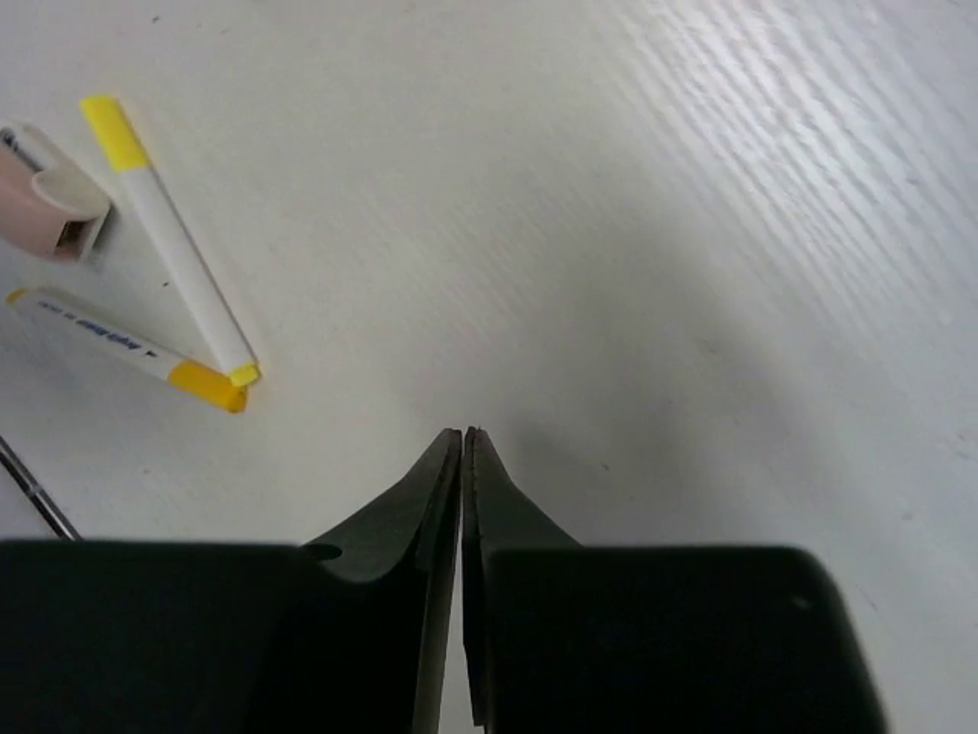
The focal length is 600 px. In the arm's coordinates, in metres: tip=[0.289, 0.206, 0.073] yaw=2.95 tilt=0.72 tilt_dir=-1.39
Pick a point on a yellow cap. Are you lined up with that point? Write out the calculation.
Yellow cap: at (103, 113)
Spot straight below the gripper: (526, 385)
Offset right in the picture: about -0.166 m
Offset up in the picture: about 0.095 m
Picture right, in the arm's axes = (cos(yaw), sin(yaw)) = (cos(2.95), sin(2.95)) = (-0.982, 0.190)
Picture up, in the arm's axes = (-sin(yaw), cos(yaw)) = (-0.190, -0.982)
Move = offset right * picture right + offset up * picture up = -0.166 * (-0.982, 0.190) + 0.095 * (-0.190, -0.982) = (0.145, -0.125) m
Target = tip + move = (0.289, 0.206) + (0.145, -0.125) = (0.434, 0.081) m
Distance to move = sqrt(0.145^2 + (-0.125)^2) = 0.191 m
Lined up (within 0.02 m)? 0.191 >= 0.02, so no
